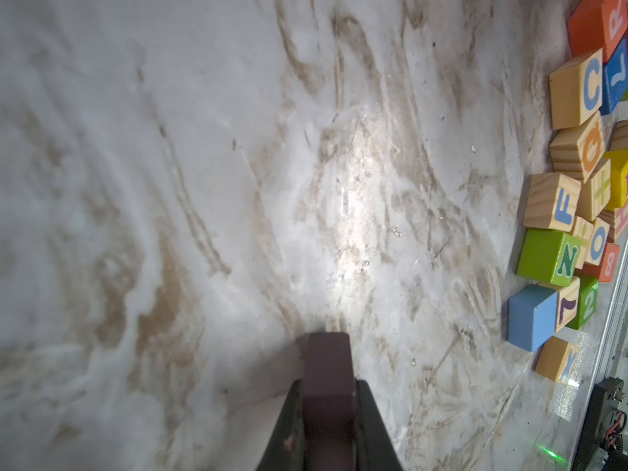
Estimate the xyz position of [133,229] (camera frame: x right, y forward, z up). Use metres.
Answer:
(-0.046, 0.073, 0.001)

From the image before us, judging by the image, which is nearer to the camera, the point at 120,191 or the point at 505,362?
the point at 120,191

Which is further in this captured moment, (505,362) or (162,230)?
(505,362)

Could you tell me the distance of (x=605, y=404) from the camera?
260mm

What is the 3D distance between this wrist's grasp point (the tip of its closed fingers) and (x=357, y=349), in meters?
0.02

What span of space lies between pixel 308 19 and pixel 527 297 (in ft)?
0.60

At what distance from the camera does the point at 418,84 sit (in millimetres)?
105

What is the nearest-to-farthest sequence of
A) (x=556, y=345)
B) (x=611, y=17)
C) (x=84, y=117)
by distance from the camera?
(x=84, y=117) < (x=611, y=17) < (x=556, y=345)

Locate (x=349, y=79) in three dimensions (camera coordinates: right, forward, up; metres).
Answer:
(0.013, 0.093, 0.050)

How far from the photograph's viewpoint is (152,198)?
7.3 cm

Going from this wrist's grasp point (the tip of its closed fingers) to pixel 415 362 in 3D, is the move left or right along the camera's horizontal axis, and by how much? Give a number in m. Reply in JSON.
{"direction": "right", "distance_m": 0.044}

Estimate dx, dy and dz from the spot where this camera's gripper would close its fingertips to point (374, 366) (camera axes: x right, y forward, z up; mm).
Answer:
(20, 23, -2)

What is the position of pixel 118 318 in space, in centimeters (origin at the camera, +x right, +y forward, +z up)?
(-5.1, 7.3, -2.1)

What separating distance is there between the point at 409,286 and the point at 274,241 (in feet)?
0.22

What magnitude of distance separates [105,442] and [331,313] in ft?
0.24

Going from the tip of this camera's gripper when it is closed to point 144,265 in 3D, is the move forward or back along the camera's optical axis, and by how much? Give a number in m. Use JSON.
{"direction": "back", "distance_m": 0.019}

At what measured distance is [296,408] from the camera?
7.9 cm

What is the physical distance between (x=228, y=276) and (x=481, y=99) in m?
0.14

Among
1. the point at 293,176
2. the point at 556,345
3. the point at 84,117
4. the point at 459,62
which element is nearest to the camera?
the point at 84,117

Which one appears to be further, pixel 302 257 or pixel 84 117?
pixel 302 257

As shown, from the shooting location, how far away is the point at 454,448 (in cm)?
15.6

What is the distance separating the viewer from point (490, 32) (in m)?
0.12

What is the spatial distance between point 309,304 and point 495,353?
143 millimetres

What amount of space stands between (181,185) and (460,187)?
0.12 metres

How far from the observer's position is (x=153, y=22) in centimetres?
6.9

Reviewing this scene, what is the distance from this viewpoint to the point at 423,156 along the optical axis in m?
0.11

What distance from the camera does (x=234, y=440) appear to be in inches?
3.62
